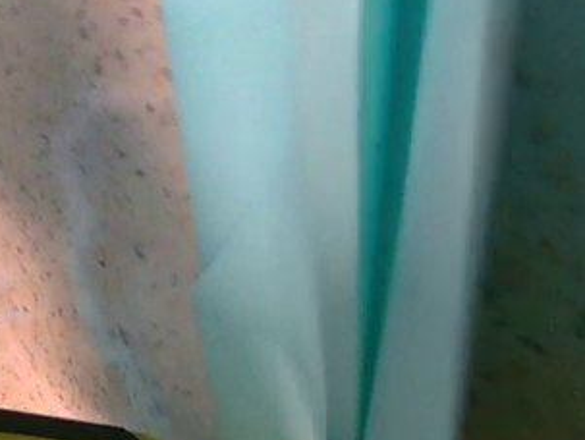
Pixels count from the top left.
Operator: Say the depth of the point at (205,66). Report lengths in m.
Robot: Approximately 0.109 m.
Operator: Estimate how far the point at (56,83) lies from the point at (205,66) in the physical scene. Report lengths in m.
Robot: approx 0.058 m
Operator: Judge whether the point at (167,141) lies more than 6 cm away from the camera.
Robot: yep
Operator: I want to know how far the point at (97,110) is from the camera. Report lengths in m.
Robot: The camera is 0.143 m from the point at (97,110).
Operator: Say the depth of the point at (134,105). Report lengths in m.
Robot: Roughly 0.131 m from the viewpoint.
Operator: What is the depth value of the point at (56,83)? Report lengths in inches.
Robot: About 6.1 in from the camera.
